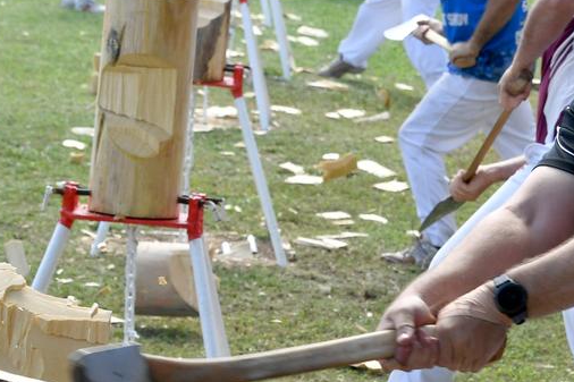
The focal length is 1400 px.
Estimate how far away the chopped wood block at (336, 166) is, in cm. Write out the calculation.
Opposite edges: (320, 171), (357, 161)
Physical size ≈ 26.4 cm
Size in the image = √((357 − 320)² + (171 − 161)²) = 38 px
Depth = focal length × physical size ÷ size in the image = 1400 × 26.4 ÷ 38 = 972.6 cm
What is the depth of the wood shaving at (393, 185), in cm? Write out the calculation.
Opposite edges: (372, 187), (409, 187)
Physical size ≈ 24.9 cm
Size in the image = 409 − 372 = 37 px
Depth = focal length × physical size ÷ size in the image = 1400 × 24.9 ÷ 37 = 942.2 cm
